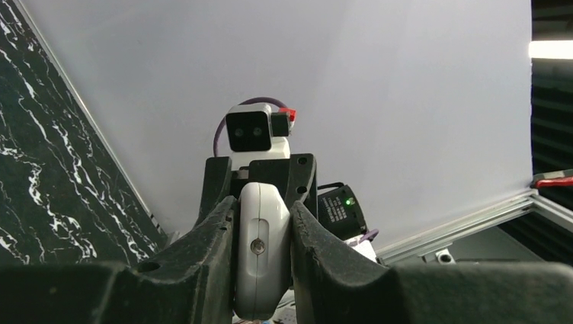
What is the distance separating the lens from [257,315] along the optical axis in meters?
0.107

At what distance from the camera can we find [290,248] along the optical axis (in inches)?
4.77

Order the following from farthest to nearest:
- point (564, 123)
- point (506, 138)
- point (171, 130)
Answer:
point (564, 123), point (506, 138), point (171, 130)

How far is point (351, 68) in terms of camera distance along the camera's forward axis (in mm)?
741

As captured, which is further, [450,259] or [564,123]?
[564,123]

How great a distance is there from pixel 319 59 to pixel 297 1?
5.03 inches

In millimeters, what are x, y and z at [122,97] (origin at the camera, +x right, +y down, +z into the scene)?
(-366, -144, 713)

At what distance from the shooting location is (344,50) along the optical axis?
72.5 cm

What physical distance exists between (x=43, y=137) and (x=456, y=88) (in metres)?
0.841

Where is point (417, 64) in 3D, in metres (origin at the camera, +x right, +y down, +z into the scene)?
(0.291, -0.218, 0.750)

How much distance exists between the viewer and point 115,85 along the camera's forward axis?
70.4 centimetres

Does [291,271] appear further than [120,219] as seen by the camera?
No

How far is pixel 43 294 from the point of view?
0.100ft

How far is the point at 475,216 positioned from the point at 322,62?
1.984 ft

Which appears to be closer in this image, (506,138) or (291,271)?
(291,271)

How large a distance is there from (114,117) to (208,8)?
31.9 centimetres

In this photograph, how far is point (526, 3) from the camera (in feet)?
2.361

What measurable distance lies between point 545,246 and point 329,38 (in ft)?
12.784

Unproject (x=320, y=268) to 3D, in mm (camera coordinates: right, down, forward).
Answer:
(7, 23, 72)

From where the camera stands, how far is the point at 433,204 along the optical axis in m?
0.906

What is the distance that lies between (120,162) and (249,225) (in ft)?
2.433

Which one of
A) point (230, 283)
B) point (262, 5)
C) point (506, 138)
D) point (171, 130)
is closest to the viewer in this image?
point (230, 283)

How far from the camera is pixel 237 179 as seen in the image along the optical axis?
29.3cm
